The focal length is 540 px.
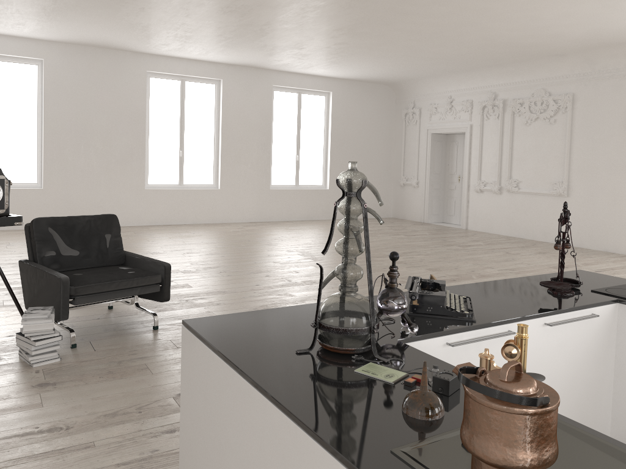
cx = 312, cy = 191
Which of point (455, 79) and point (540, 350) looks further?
point (455, 79)

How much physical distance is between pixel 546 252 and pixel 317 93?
7165 mm

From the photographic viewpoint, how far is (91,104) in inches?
450

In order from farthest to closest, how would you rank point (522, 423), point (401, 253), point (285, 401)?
point (401, 253) → point (285, 401) → point (522, 423)

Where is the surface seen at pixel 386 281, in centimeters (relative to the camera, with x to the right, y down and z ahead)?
(29, 36, 213)

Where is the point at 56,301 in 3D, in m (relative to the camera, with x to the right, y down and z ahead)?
(-2.00, 0.86, 4.21)

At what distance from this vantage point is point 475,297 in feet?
8.80

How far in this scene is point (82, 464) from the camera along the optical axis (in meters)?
2.68

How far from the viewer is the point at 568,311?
255 cm

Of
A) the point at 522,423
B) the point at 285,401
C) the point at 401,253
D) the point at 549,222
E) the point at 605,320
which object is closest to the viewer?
the point at 522,423

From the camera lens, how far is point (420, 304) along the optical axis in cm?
233

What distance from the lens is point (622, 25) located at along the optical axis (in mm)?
8435

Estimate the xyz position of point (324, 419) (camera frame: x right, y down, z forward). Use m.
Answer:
(0.03, 0.57, 1.36)

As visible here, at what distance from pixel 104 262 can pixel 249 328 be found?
11.4ft

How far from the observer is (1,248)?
8613mm

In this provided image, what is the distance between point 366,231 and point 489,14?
7228 mm

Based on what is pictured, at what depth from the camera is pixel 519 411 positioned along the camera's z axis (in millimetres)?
934

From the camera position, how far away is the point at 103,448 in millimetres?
2827

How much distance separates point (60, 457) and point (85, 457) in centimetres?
13

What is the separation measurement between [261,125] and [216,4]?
18.5 ft

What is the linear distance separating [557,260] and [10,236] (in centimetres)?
978

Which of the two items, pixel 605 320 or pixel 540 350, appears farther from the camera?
pixel 605 320
